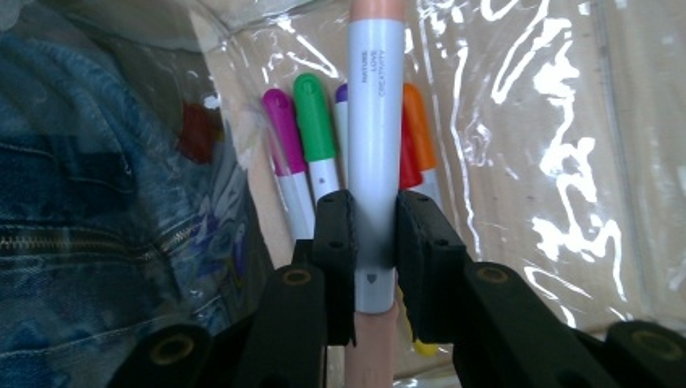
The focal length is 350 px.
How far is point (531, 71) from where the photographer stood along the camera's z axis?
0.19 m

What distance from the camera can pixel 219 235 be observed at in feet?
0.79

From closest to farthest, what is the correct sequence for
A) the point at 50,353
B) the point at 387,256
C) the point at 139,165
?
1. the point at 387,256
2. the point at 50,353
3. the point at 139,165

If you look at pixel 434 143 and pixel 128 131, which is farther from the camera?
pixel 128 131

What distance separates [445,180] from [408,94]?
2.14 inches

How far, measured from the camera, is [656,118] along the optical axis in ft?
0.63

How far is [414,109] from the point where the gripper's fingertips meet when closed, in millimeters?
94

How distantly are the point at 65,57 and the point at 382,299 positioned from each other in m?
0.31

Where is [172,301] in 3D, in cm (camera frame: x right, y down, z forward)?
(-11.5, 7.3, 23.7)

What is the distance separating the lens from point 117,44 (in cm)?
27.6

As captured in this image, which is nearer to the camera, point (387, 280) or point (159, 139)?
point (387, 280)

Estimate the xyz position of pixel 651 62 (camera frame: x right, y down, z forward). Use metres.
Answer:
(0.166, -0.071, 0.188)

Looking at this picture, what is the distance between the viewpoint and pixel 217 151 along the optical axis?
0.23m

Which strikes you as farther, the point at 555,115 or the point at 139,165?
the point at 139,165

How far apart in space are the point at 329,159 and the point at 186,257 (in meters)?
0.13

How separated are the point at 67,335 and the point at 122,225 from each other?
0.248ft

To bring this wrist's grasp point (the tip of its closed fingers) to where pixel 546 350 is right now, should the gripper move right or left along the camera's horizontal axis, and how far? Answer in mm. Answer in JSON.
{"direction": "right", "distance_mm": 22}

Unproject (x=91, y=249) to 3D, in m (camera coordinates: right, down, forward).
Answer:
(-0.140, 0.031, 0.195)

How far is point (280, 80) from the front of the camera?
0.20 m

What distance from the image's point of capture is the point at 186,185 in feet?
0.80

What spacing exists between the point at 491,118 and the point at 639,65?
8.2 cm

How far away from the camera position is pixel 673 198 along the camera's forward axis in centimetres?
19.8

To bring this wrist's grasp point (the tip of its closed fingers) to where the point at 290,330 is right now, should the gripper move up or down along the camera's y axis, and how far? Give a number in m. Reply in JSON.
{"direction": "down", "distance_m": 0.016}

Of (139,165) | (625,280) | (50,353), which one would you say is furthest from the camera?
(139,165)

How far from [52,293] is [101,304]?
0.03 meters

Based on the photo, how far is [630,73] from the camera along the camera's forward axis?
0.19 metres

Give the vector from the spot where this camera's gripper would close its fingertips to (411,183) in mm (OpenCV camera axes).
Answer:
(28, -12, 73)
